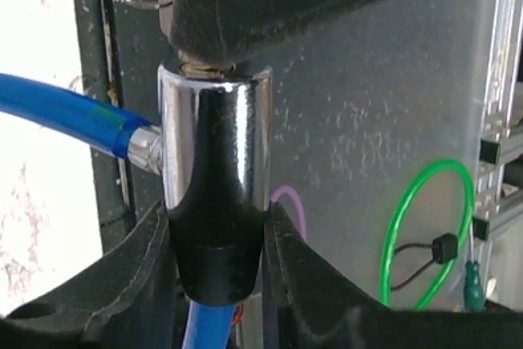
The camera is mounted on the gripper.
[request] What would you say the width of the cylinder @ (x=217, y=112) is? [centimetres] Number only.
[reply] 2.3
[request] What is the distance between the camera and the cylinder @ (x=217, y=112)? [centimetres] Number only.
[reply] 9.9
